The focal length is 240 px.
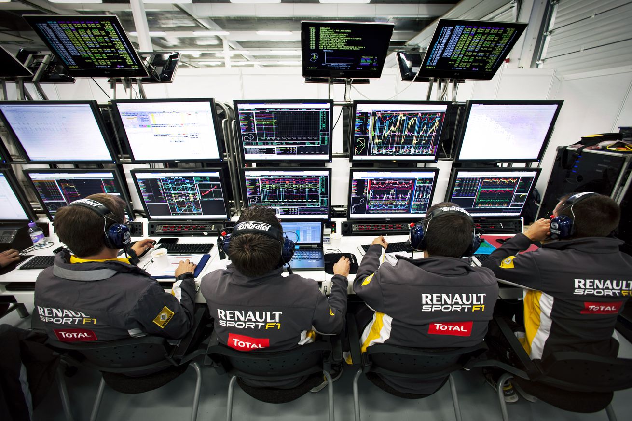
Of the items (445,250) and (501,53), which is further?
(501,53)

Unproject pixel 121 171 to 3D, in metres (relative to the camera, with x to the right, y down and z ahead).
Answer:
(-1.41, -0.28, 1.77)

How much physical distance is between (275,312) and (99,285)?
0.74 m

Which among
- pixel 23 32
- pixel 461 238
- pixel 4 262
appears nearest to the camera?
pixel 461 238

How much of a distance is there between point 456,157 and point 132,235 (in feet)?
8.06

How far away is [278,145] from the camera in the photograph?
1600mm

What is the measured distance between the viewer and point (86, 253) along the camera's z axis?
1106mm

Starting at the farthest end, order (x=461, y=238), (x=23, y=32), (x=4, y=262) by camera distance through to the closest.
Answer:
(x=23, y=32) → (x=4, y=262) → (x=461, y=238)

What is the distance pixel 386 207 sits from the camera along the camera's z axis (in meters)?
1.81

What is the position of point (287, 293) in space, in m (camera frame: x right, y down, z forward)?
(-0.11, 0.33, 0.96)

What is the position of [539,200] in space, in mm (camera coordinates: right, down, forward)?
(2630, -119, 2879)

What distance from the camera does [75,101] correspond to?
1534 mm

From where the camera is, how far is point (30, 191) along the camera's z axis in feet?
6.56

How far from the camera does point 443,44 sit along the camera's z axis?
1.46 m

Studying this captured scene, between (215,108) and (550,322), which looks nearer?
(550,322)

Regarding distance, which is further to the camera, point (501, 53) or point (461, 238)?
point (501, 53)

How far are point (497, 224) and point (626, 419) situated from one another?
1.26 m

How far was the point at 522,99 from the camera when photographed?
11.3ft

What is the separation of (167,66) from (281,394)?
7.02ft

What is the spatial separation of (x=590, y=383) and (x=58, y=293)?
87.2 inches

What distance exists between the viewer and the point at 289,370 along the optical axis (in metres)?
1.02

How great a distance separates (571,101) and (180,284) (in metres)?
4.63

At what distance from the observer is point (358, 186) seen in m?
1.71
